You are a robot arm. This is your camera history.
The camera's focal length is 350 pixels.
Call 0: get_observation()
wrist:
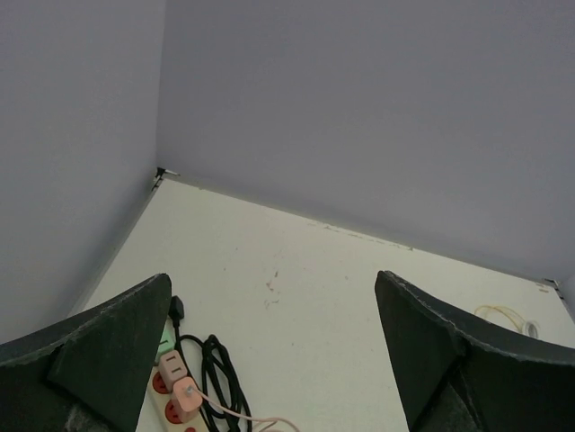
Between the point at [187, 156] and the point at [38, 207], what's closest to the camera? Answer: point at [38, 207]
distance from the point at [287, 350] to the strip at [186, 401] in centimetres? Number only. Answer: 21.1
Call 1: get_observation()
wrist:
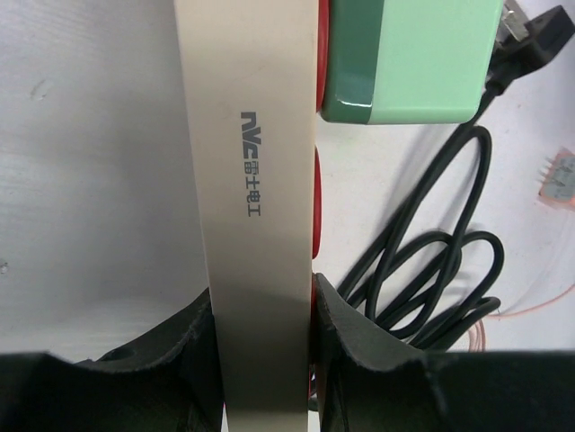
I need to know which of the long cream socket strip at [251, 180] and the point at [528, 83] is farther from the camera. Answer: point at [528, 83]
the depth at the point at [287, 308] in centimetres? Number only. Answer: 9.7
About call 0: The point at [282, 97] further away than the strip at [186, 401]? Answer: yes
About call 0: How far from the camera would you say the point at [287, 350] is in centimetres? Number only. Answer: 61.9
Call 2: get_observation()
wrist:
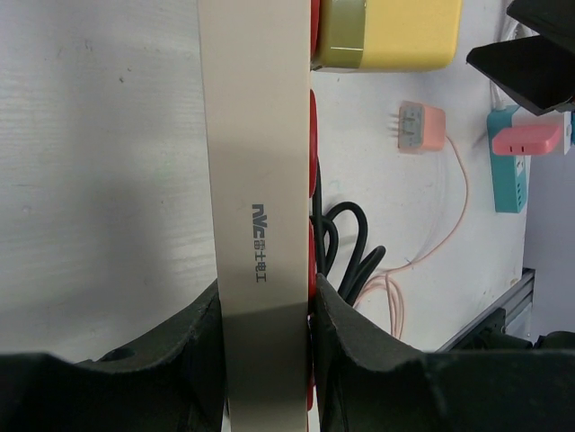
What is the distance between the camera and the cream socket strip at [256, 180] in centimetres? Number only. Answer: 9.4
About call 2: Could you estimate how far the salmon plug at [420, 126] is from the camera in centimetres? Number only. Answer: 31.9
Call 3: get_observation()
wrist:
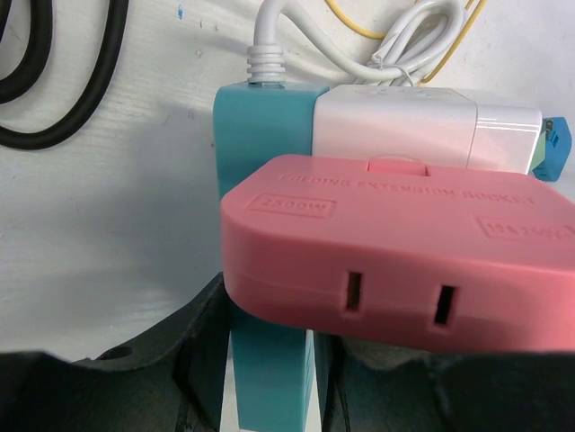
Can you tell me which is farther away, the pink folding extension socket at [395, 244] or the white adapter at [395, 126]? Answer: white adapter
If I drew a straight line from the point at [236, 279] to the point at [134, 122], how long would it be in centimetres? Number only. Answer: 12.4
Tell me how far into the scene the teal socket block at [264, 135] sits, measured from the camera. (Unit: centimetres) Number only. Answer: 10.5
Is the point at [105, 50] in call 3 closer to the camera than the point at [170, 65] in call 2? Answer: yes
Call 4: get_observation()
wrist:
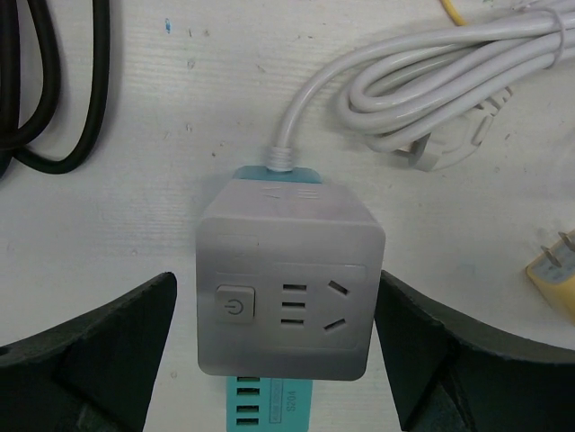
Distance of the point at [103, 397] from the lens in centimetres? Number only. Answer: 8.8
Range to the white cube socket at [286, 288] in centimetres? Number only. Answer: 10.9
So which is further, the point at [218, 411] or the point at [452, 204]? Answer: point at [218, 411]
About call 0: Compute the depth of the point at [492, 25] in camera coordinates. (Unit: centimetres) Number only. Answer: 60.8
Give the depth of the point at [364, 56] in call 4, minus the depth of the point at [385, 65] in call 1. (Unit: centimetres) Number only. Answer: 8.5
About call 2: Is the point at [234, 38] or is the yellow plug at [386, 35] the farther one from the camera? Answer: yellow plug at [386, 35]
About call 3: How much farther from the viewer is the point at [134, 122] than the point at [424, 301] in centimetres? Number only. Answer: 10.2
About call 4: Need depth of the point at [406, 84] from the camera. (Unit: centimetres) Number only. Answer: 15.8
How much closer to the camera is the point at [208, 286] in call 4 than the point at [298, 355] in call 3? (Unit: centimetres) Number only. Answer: 2.0
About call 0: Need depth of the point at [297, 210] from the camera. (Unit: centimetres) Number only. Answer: 91.4
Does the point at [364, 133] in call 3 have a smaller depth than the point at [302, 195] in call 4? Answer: yes
